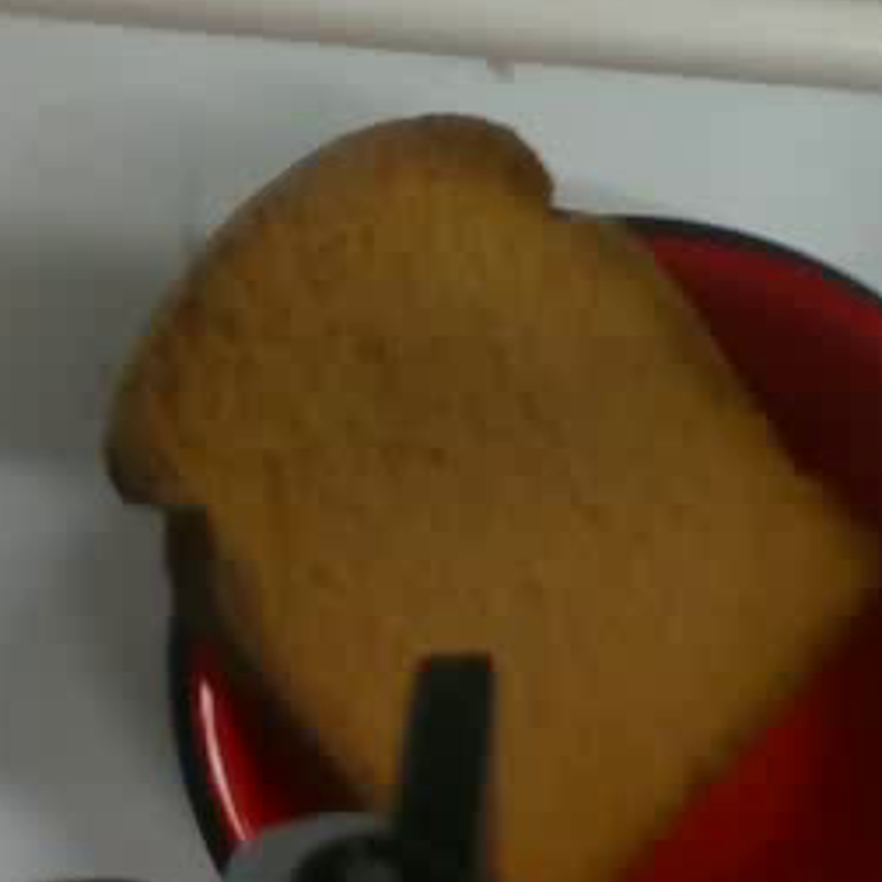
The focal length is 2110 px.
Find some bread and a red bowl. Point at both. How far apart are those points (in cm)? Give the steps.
Bread: pixel (453, 425), depth ≈ 36.2 cm
Red bowl: pixel (873, 852), depth ≈ 38.9 cm
Gap in the image plane ≈ 10.9 cm
Depth gap = 38.9 - 36.2 = 2.7 cm
Distance = √(gap in the image plane² + depth gap²) = √(10.9² + 2.7²) = 11.2 cm
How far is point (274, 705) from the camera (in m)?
0.35
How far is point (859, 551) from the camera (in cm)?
39.6
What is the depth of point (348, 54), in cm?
46.5
